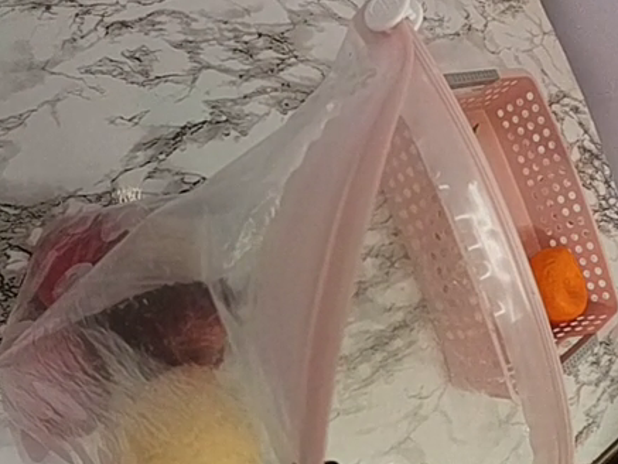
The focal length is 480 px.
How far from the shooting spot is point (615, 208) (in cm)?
62.6

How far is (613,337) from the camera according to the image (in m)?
0.558

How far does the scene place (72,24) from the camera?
36.6 cm

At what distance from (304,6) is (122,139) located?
245 millimetres

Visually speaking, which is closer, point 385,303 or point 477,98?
point 385,303

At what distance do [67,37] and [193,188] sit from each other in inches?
7.20

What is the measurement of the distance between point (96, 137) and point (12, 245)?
0.358 ft

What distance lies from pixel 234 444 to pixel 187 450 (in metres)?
0.021

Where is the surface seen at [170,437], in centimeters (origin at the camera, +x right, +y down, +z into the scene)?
(-6.1, 9.0, 19.1)

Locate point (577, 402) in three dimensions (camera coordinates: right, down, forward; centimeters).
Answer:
(33.2, 21.1, 50.1)

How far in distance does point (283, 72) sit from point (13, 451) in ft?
1.306

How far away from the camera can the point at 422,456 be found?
40.0cm

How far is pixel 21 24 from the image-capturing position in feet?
1.136

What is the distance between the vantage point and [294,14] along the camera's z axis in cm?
46.2

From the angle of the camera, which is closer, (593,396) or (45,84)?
(45,84)

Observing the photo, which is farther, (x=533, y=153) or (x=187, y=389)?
(x=533, y=153)

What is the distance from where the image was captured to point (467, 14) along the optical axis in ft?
1.906

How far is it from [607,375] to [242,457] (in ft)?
1.824

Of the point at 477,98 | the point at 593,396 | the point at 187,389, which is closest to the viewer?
the point at 187,389

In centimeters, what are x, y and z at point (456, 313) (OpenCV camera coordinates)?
(12.8, 7.1, 40.0)

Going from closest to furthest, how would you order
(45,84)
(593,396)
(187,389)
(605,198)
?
(187,389) → (45,84) → (593,396) → (605,198)

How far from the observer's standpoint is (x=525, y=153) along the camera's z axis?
50.6 centimetres

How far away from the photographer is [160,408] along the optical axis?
0.197 metres
